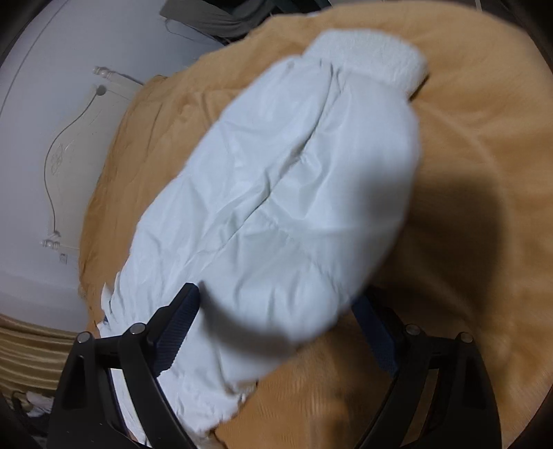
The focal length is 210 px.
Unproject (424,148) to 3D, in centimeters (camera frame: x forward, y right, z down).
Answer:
(10.1, 9.3, -4.8)

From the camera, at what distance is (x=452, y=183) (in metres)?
0.088

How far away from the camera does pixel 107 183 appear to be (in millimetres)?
1006

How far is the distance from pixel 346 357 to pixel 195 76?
550 millimetres

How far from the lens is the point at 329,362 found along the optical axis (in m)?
0.114

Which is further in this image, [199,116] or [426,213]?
[199,116]

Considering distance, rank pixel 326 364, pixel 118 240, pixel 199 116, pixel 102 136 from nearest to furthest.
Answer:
pixel 326 364 → pixel 199 116 → pixel 118 240 → pixel 102 136

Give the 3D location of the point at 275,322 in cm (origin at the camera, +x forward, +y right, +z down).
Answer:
(9.9, 0.1, 4.8)

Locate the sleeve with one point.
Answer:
(293, 193)

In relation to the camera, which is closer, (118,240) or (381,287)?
(381,287)

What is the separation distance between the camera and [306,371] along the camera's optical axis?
0.402 feet

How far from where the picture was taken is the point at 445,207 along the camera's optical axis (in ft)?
0.293

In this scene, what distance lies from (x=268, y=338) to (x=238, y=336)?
0.057ft

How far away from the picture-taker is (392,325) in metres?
0.070

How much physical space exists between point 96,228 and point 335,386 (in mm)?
1522

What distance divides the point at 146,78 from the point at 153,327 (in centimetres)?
185.7

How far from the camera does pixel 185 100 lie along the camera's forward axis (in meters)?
0.360

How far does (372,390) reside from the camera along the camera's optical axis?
8.9 centimetres
